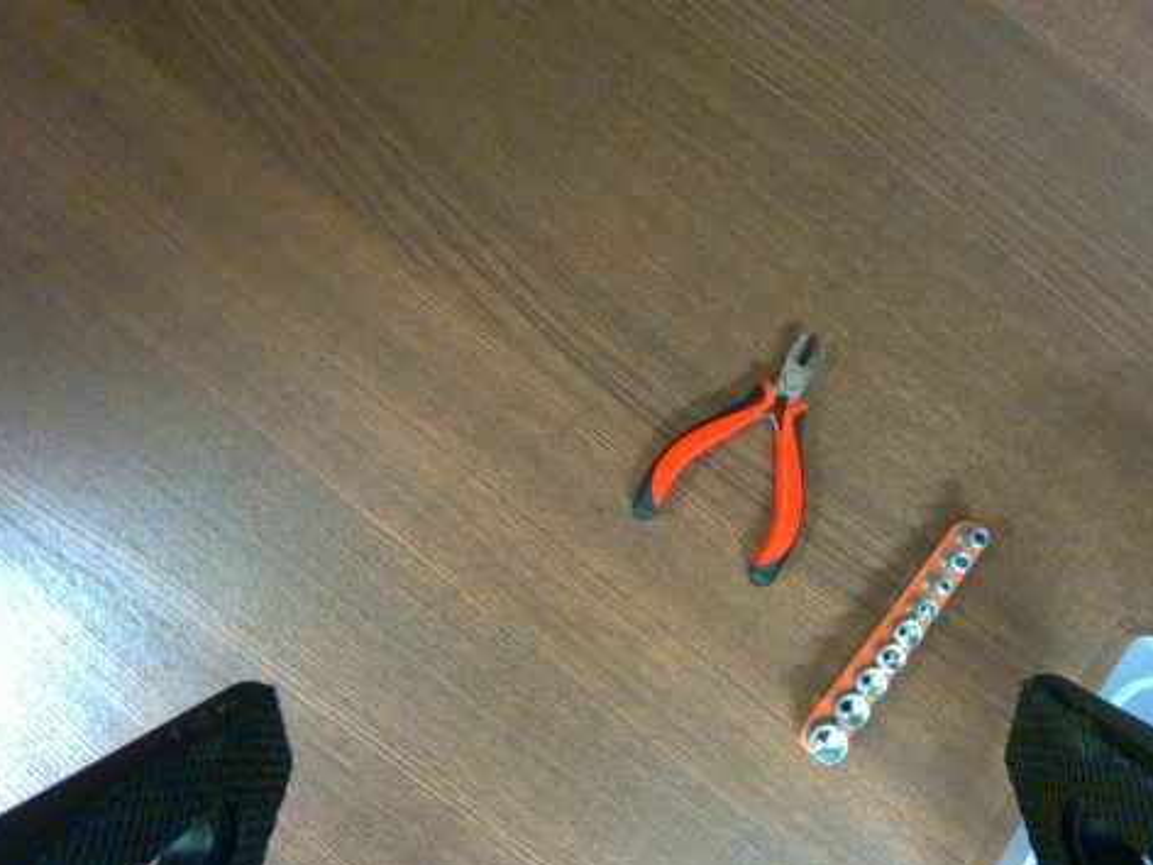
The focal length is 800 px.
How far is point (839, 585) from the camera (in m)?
0.350
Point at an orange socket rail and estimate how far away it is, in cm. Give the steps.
Pixel: (843, 709)
Edge pixels: (813, 755), (972, 523)
Size in the image = sqrt((972 - 813)^2 + (755 - 523)^2) = 281 px
True size: about 12.0 cm
Distance from the camera = focal length * true size / size in the image = 800 * 12.0 / 281 = 34.2 cm
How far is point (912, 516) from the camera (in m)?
0.355
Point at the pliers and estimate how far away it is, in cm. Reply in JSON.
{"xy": [775, 404], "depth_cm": 35.1}
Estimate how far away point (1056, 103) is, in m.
0.382
